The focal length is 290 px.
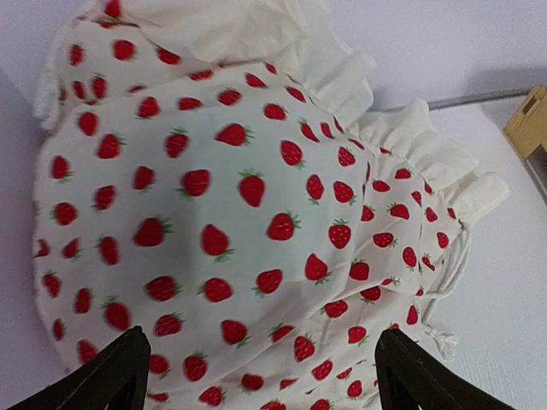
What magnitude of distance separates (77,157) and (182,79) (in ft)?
0.30

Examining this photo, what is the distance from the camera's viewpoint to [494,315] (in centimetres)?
24.0

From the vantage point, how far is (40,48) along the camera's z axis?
0.18 m

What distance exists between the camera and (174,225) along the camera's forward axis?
15.9 centimetres

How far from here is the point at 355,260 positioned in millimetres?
208

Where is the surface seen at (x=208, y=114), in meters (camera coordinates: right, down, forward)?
(-0.036, -0.055, 0.180)

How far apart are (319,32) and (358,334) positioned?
27.4 centimetres

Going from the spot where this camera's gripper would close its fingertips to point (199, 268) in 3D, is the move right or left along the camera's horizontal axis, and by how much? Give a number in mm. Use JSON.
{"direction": "left", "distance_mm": 37}

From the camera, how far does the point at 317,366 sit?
176 millimetres

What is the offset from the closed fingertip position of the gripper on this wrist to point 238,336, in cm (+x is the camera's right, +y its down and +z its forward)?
(-1.6, 3.0, 7.1)

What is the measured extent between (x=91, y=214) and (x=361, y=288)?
191 mm

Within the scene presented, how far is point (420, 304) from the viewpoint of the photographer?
259 millimetres

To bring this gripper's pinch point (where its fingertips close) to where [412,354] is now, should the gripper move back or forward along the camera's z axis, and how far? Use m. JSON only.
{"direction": "back", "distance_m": 0.021}

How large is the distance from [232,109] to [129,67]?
8.7 cm

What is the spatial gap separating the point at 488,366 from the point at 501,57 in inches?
17.86

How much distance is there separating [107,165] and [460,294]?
352 millimetres

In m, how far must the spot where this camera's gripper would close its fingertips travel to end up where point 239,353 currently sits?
0.08

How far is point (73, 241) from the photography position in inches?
6.17

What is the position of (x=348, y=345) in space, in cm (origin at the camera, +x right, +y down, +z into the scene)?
(5.9, 10.3, 18.3)

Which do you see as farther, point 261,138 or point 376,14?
point 376,14

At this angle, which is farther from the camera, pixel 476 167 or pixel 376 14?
pixel 476 167

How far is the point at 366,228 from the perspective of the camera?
8.86 inches

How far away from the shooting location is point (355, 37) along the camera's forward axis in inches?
10.65

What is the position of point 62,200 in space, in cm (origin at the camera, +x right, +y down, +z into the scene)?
(-13.6, 0.0, 16.3)

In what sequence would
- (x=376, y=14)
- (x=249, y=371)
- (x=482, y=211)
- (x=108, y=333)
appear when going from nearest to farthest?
(x=108, y=333) < (x=249, y=371) < (x=376, y=14) < (x=482, y=211)

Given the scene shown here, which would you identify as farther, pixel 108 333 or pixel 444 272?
pixel 444 272

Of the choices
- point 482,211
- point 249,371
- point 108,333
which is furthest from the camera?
point 482,211
